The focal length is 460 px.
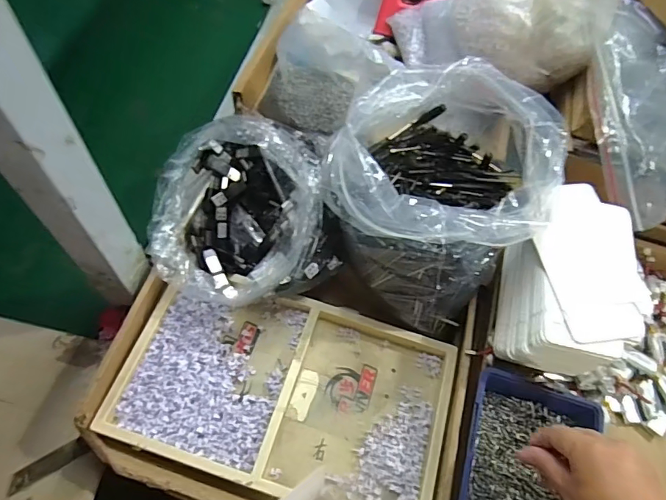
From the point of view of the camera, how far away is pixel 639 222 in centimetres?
48.4

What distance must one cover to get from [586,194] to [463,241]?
180 millimetres

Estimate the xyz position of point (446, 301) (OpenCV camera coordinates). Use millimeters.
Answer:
(120, 55, 488)

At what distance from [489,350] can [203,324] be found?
0.306 metres

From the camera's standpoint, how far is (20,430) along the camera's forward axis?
456mm

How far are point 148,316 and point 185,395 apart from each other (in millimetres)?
93

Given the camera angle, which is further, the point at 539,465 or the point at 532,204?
the point at 532,204

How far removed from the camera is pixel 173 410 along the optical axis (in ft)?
1.495

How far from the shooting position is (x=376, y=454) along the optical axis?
1.497 ft

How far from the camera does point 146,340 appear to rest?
1.579 ft

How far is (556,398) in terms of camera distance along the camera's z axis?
45.2cm

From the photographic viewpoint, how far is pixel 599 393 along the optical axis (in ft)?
1.604

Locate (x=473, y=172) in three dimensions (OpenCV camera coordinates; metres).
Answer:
(0.162, -0.089, 0.531)

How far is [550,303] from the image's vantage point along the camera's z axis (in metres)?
0.430

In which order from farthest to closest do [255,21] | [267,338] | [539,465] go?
[255,21] → [267,338] → [539,465]

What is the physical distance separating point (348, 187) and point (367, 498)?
29.5cm

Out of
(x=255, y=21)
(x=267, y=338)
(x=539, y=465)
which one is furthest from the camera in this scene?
(x=255, y=21)

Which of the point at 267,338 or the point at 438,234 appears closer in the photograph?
the point at 438,234

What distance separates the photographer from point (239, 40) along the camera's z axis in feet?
2.523

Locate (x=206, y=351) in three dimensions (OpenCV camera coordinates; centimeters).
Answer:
(-13.4, 10.7, 48.9)

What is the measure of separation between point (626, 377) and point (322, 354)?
0.329 m

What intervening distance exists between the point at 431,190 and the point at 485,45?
0.222 meters

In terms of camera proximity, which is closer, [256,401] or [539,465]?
[539,465]
